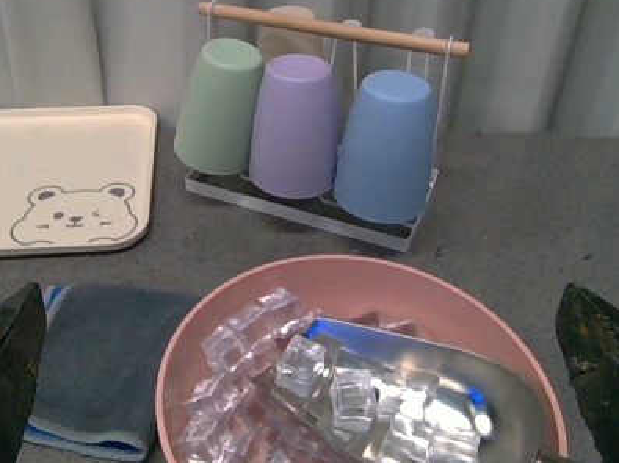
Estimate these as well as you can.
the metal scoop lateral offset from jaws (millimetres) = 122 right
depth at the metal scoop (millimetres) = 299
